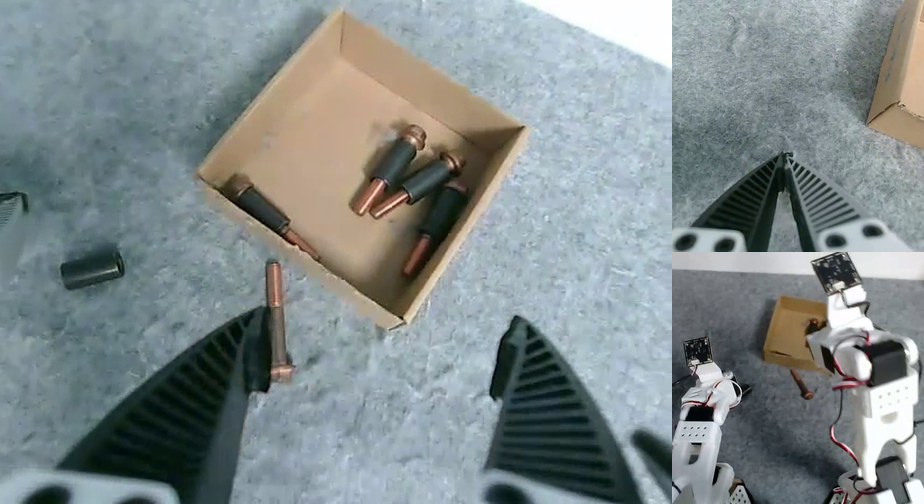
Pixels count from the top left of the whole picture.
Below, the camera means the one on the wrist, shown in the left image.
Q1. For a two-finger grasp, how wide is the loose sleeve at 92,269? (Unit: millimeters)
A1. Around 19mm.

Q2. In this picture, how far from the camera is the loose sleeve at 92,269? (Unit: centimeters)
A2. Around 33.3cm.

